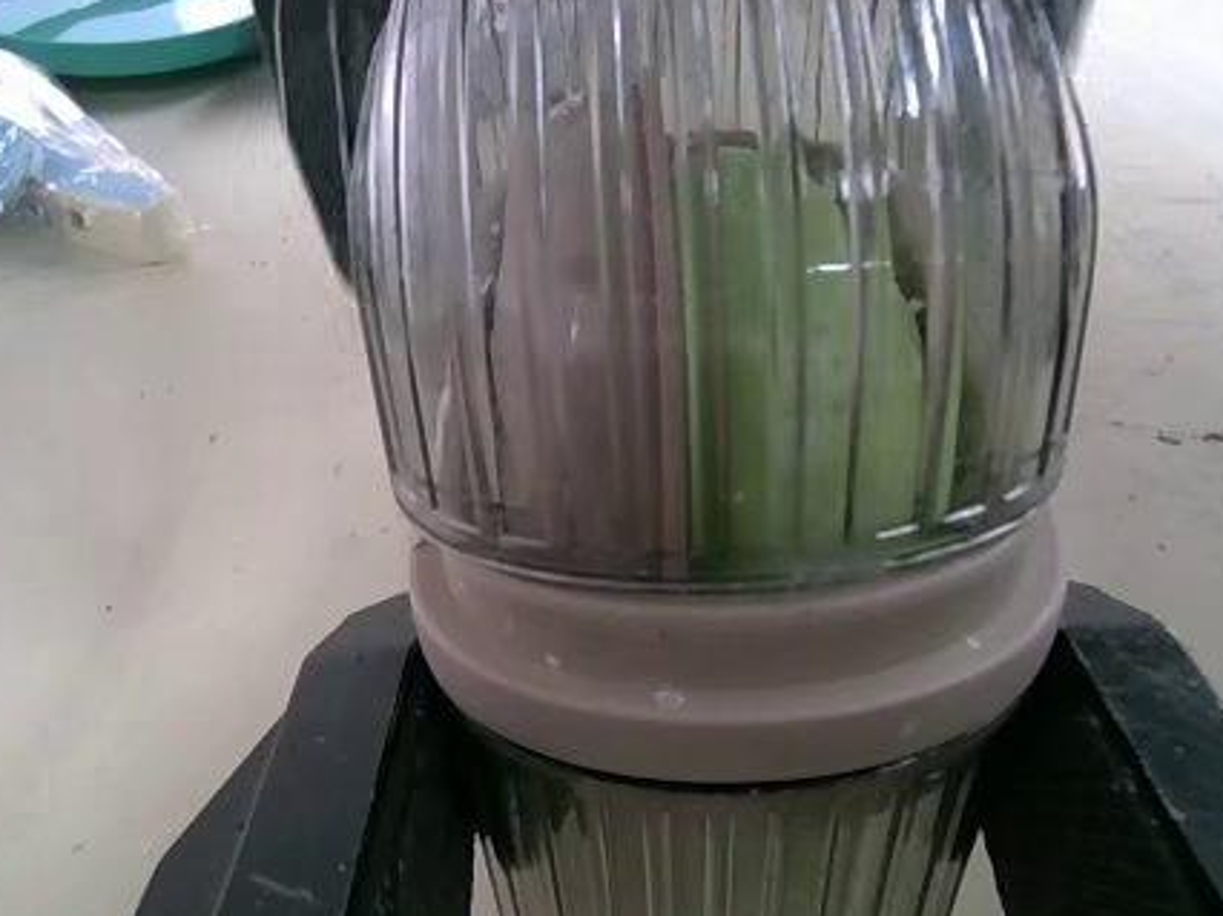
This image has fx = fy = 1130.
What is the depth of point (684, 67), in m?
0.06
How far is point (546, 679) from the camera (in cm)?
6.5
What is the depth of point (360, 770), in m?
0.06
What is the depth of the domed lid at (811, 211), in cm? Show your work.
True size ≈ 4.2 cm
Edges: (355, 198), (1092, 219)
Size in pixels = √((1092 - 355)² + (219 - 198)²) = 737 px
Distance = focal length · true size / size in pixels = 1130 · 4.2 / 737 = 6.4 cm
